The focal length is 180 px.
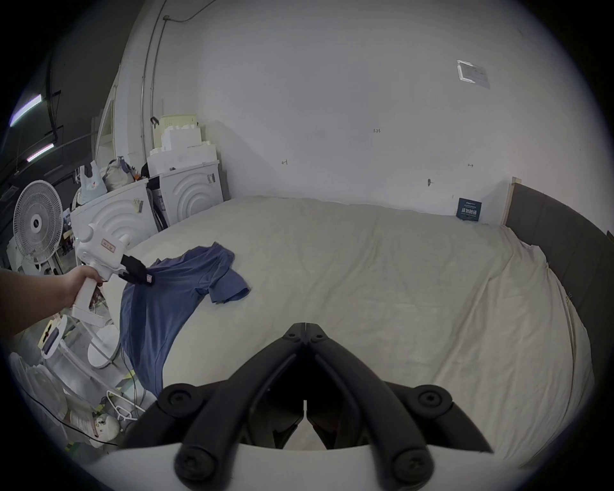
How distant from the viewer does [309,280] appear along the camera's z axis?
0.45 m

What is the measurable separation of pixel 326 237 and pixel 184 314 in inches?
20.03

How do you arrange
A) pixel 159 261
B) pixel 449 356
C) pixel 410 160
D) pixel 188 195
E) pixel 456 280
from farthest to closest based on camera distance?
1. pixel 188 195
2. pixel 410 160
3. pixel 159 261
4. pixel 456 280
5. pixel 449 356

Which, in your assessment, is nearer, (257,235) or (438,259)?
(438,259)

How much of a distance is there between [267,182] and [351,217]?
81.1 centimetres

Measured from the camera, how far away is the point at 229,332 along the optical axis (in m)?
0.31

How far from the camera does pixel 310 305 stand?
37.4cm

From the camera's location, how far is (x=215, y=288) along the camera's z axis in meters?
0.40

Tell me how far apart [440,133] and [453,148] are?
0.12 meters

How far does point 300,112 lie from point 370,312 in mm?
1234

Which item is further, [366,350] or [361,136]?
[361,136]

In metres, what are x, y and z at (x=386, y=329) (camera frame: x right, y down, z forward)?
(0.151, 0.159, 0.303)

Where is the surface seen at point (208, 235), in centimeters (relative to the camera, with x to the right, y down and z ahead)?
(-43.3, -4.6, 72.6)

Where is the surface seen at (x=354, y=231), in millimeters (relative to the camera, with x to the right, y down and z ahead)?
(183, -57, 687)

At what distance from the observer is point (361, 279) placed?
433 mm

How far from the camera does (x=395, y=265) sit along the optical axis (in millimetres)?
471

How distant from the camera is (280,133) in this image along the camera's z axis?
3.683 ft

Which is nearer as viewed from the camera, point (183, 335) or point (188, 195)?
point (183, 335)

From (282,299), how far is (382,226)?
21.08 inches

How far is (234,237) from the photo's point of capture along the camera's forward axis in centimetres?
69.7

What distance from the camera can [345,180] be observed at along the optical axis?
1.10 m

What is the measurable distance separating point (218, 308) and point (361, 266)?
0.38 m

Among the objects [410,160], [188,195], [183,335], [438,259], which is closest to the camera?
[183,335]
